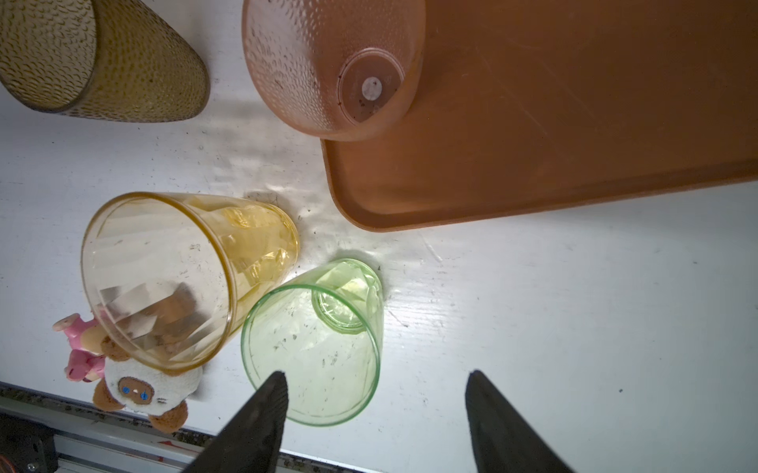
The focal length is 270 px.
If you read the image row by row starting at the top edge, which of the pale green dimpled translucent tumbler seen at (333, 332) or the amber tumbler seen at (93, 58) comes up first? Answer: the amber tumbler
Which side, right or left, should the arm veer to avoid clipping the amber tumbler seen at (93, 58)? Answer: right
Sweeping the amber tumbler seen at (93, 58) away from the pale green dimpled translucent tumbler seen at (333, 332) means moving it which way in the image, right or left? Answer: left
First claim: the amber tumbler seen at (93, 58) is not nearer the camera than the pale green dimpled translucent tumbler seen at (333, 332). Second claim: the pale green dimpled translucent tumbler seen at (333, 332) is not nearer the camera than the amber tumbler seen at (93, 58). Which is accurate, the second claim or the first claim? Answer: the second claim
